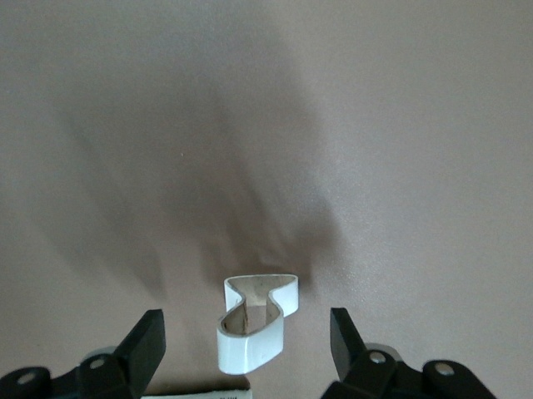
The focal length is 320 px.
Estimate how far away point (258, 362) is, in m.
0.129
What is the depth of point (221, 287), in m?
0.176
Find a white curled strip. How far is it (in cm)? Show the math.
Position in the image: (245, 351)
Opposite edges: (218, 324), (283, 324)
Span in the image = 283 - 218 = 65 px
Physical span ~ 2.8 cm
Distance from the camera = focal length * physical span / span in the image = 320 * 2.8 / 65 = 13.8 cm
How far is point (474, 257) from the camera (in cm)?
17.6
